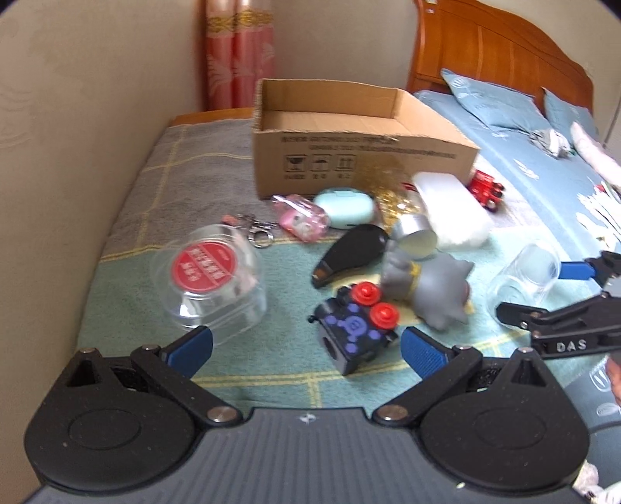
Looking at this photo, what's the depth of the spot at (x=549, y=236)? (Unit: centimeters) ~30.1 centimeters
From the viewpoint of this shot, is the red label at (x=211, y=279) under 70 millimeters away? Nope
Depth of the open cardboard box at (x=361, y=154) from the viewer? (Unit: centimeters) ~26.5 centimeters
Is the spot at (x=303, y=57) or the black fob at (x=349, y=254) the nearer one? The black fob at (x=349, y=254)
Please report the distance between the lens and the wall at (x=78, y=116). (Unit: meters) ~0.176 meters
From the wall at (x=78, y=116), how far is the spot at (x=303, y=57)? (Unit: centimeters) ~132.5 centimeters
